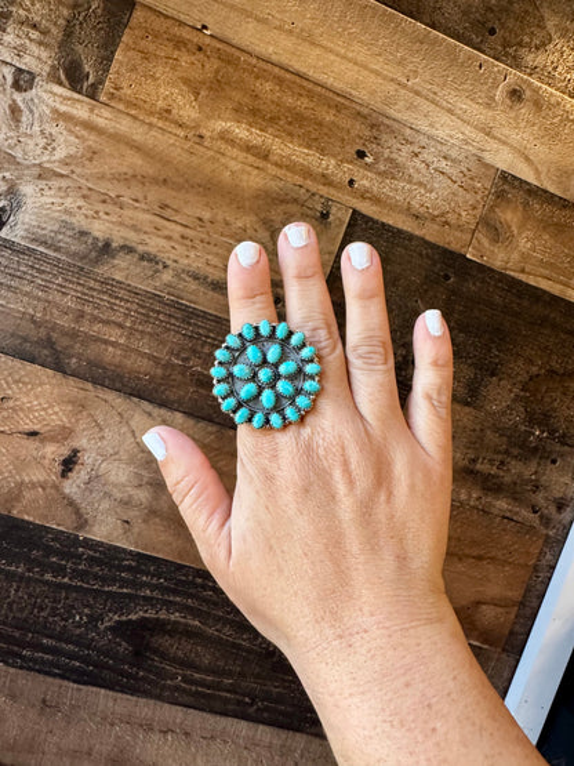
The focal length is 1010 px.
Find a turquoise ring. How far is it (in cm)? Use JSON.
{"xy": [266, 376], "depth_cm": 35.4}
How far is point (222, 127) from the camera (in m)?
0.405
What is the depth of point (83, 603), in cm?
41.9
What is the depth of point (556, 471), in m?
0.438
